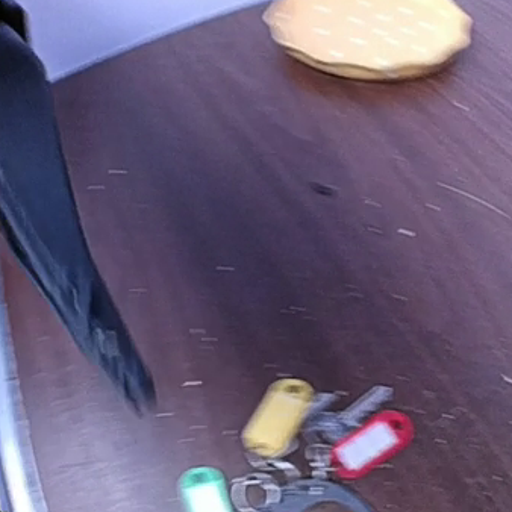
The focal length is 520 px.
<question>Give an estimate of the overall length of the yellow-tagged key seen at 271,427. No need to be exact.</question>
<answer>Tip to tip, the yellow-tagged key seen at 271,427 measures about 0.05 meters.</answer>
<question>distance from camera to the yellow-tagged key seen at 271,427? No need to be exact.</question>
<answer>The distance from the camera to the yellow-tagged key seen at 271,427 is 0.28 meters.</answer>
<question>Let me know whether the yellow-tagged key seen at 271,427 exceeds 0.04 meters in width. Answer yes or no.</question>
<answer>No.</answer>
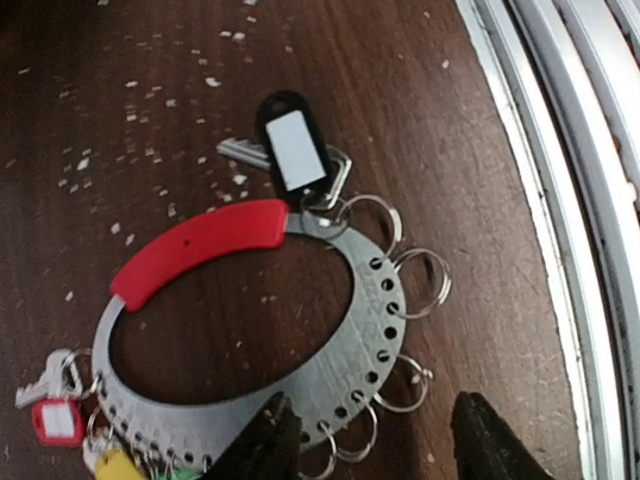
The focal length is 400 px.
<question>distance from camera to the black-tagged key seen at 288,129? No need to be exact.</question>
<answer>The distance from the camera to the black-tagged key seen at 288,129 is 0.15 meters.</answer>
<question>Let me know whether the black-tagged key seen at 288,129 exceeds 0.04 meters in width. Answer yes or no.</question>
<answer>No.</answer>
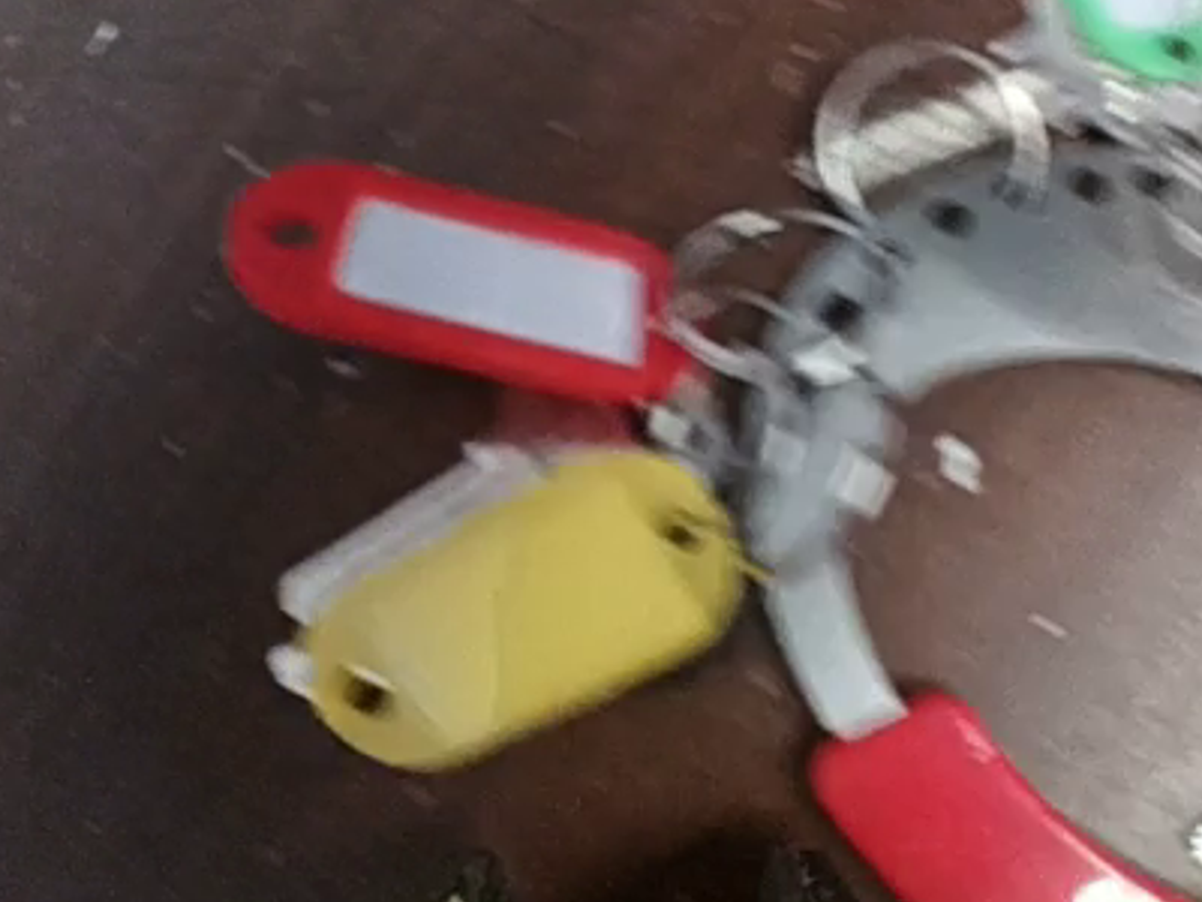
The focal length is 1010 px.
<question>distance from camera to the small yellow-tagged key? No need to be exact.</question>
<answer>The distance from the camera to the small yellow-tagged key is 0.10 meters.</answer>
<question>Let me know whether the small yellow-tagged key exceeds 0.01 meters in width. Answer yes or no.</question>
<answer>Yes.</answer>
